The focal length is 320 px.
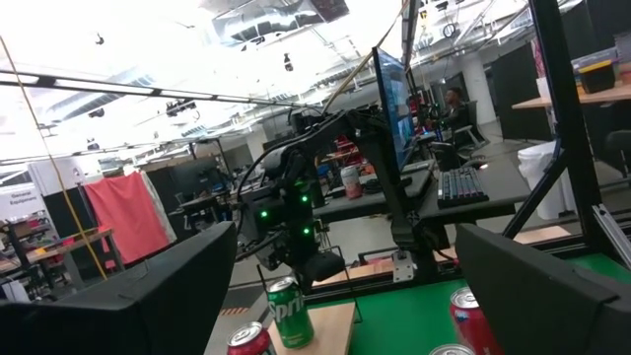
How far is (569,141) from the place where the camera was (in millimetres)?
644

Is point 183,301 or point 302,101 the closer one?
point 183,301

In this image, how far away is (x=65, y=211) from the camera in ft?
14.560

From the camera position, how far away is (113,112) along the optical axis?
15.535 ft

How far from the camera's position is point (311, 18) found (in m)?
4.028

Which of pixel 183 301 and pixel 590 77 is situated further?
pixel 590 77

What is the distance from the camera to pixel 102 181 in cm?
509.1

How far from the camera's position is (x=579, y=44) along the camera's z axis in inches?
106.43

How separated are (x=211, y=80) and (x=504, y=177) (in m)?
4.653

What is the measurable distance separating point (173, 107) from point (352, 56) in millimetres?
2804

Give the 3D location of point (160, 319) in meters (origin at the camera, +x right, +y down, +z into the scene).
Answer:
(-0.032, 0.028, 0.064)

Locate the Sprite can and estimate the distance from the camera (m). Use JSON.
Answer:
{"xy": [289, 311], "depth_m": 0.585}

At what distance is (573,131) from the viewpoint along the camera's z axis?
637 mm

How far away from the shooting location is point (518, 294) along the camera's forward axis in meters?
0.079

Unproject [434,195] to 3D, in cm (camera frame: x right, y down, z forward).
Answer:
(44.4, 5.9, 122.3)

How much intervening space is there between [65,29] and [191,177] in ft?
6.660

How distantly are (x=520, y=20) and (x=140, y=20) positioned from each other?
474.8cm

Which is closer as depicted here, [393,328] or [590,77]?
[393,328]
